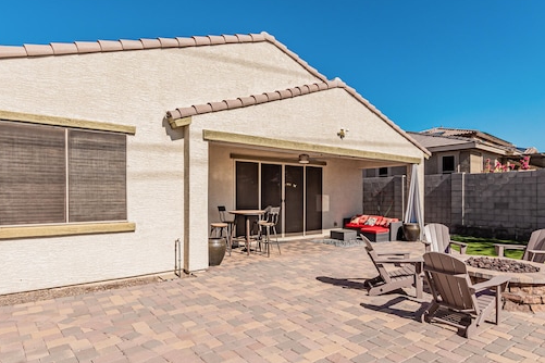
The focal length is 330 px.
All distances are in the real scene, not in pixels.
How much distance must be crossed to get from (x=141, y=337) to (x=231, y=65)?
6.93m

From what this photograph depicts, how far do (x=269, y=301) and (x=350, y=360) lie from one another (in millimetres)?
2140

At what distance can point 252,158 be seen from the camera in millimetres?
11671

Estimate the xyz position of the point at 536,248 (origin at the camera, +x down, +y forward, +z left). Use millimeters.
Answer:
(1394, 6843, -5487)

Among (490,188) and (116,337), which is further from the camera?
(490,188)

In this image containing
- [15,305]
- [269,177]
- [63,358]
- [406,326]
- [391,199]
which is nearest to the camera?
[63,358]

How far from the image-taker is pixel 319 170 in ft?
44.6

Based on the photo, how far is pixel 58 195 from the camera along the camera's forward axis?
618cm

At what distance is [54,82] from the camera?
6.20 meters

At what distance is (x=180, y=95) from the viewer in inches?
304

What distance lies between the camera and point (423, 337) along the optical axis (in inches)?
159

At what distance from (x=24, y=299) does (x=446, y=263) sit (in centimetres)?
665

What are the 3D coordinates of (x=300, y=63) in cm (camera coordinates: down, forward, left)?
(-371, 1067, -89)

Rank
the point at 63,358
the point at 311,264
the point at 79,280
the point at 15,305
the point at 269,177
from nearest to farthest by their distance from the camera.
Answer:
the point at 63,358 < the point at 15,305 < the point at 79,280 < the point at 311,264 < the point at 269,177

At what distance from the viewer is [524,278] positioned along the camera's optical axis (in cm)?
484

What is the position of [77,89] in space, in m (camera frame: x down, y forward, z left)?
(-1.75, 6.43, 3.73)

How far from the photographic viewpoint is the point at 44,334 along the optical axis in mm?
4117

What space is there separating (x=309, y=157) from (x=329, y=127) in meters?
2.22

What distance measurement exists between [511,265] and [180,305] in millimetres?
5515

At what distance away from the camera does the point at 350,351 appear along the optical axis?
3.64 metres

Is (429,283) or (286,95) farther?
(286,95)

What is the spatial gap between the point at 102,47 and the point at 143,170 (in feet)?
8.28

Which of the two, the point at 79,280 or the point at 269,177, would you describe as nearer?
the point at 79,280
